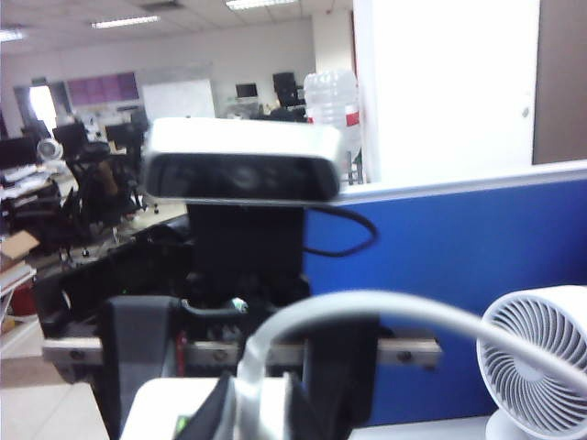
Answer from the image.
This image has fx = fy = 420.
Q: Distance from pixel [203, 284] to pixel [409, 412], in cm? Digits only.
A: 65.1
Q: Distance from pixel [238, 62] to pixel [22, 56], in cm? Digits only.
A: 309.7
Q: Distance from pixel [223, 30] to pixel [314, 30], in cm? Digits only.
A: 129.1
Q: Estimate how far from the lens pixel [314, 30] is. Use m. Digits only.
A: 5.983
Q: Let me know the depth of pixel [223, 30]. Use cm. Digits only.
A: 595.3
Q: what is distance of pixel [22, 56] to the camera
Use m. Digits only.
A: 5.985
